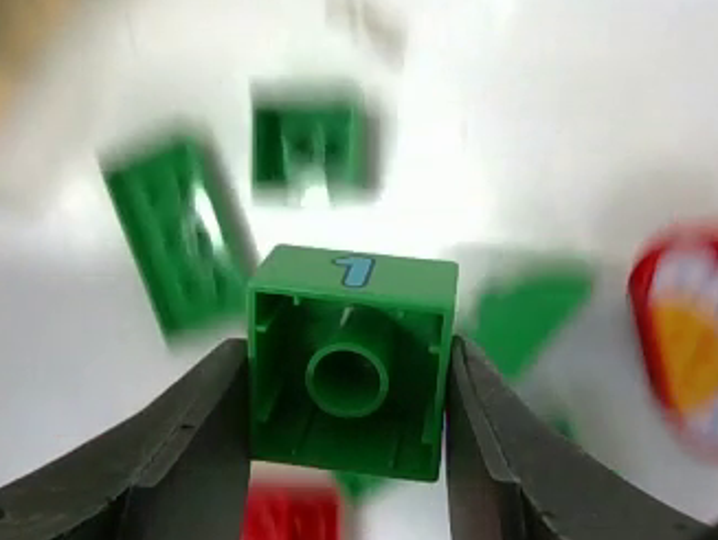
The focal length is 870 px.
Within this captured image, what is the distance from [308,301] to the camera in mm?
147

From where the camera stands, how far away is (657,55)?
256 mm

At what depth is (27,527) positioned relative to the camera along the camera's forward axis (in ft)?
0.231

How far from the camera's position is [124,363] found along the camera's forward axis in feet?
0.957

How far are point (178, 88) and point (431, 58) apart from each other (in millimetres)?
84

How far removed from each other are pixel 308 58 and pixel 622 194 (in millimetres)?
108

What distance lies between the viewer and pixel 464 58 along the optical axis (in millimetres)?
267

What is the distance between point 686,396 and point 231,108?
164 mm

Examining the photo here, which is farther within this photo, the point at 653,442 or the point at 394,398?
the point at 653,442

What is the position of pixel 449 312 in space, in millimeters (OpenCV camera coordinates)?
(14, 6, 132)

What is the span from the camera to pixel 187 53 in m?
0.284

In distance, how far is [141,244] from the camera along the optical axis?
279mm

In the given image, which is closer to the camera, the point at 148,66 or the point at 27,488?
the point at 27,488

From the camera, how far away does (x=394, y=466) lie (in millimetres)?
144

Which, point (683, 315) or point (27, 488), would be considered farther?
point (683, 315)

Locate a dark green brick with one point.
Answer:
[354,363]

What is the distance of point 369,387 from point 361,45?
0.158 m

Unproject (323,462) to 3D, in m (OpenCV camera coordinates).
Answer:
(-0.006, 0.032, 0.143)
